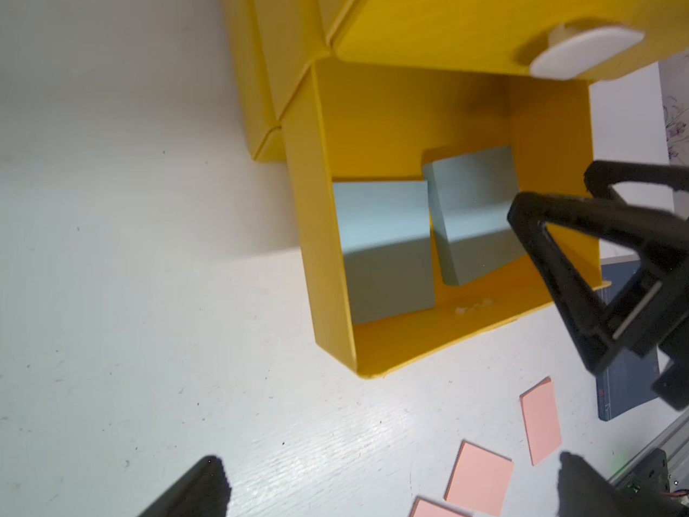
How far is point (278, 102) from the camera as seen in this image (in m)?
0.186

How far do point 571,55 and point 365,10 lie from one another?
0.088m

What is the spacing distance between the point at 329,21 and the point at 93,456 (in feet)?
0.837

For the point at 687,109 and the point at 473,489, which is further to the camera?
the point at 687,109

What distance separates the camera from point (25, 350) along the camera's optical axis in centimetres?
22.8

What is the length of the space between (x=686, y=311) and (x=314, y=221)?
5.92 inches

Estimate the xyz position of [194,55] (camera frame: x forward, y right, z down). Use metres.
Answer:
(0.264, -0.096, -0.126)

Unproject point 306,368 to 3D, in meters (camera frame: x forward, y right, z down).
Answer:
(0.283, -0.026, 0.079)

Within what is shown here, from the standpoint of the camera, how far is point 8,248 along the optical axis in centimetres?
22.8

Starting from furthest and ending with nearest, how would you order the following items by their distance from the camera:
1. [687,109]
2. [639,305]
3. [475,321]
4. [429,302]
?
[687,109] → [429,302] → [475,321] → [639,305]

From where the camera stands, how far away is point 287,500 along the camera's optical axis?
0.899 feet

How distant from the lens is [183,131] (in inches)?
10.23

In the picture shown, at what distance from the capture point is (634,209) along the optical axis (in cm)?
12.3

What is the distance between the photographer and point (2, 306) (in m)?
0.226

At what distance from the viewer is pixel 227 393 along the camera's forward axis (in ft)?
0.863

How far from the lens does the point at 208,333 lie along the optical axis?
260 millimetres

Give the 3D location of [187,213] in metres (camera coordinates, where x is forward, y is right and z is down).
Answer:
(0.259, -0.099, -0.027)

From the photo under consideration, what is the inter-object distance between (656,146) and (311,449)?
24.36 inches

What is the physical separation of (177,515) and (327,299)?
102 mm

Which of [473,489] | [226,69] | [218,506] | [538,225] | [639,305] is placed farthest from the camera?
[473,489]

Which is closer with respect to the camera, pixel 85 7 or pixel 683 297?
pixel 683 297

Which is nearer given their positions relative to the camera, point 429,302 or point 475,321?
point 475,321

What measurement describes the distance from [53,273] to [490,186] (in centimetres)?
27.3
